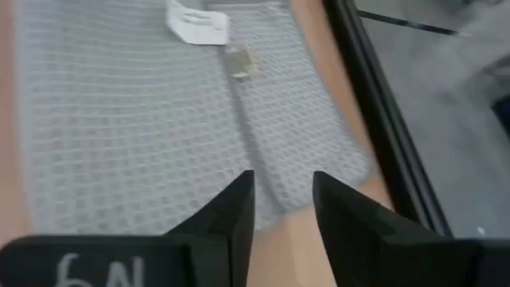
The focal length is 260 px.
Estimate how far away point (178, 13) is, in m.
0.218
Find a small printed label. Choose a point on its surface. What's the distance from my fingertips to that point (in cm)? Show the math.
Where the fingertips would meet: pixel (280, 188), depth ≈ 10.9 cm
Small printed label: pixel (199, 26), depth ≈ 22.1 cm
Ahead = object depth − fingertip depth = 22.1 − 10.9 = 11.2 cm
Right of the fingertips ≈ -5.8 cm
Down from the fingertips ≈ -12.0 cm
Distance = √(ahead² + right² + down²) = √(11.2² + (-5.8)² + (-12.0)²) = 17.4 cm
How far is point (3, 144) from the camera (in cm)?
13.9
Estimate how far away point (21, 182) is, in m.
0.135
